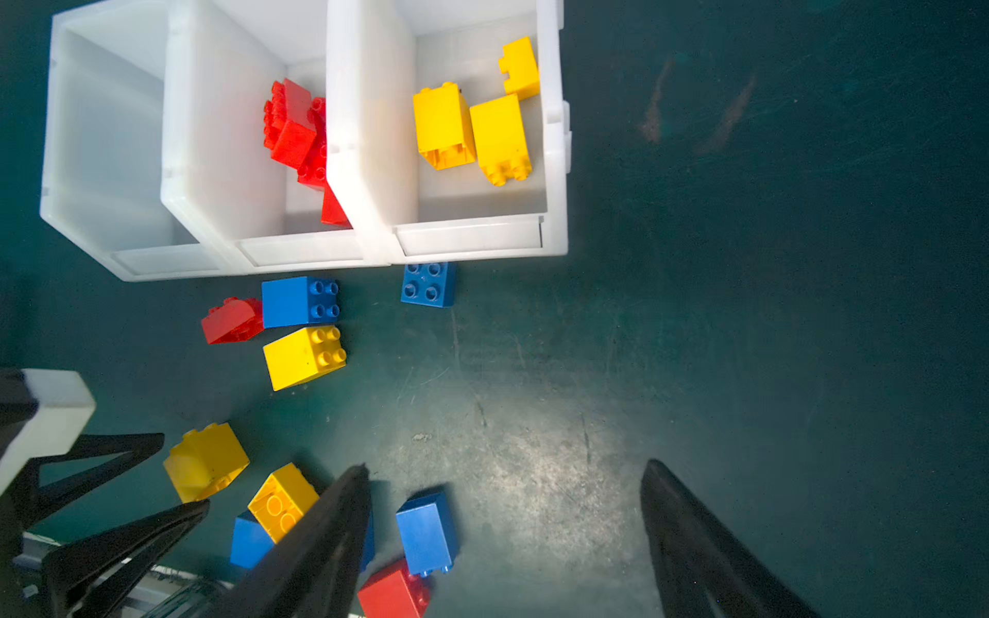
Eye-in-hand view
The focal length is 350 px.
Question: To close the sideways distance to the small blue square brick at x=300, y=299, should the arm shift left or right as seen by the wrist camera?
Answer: Left.

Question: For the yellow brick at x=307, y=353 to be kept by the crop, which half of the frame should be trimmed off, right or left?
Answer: Right.

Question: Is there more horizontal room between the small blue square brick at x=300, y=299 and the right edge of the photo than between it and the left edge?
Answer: Yes.

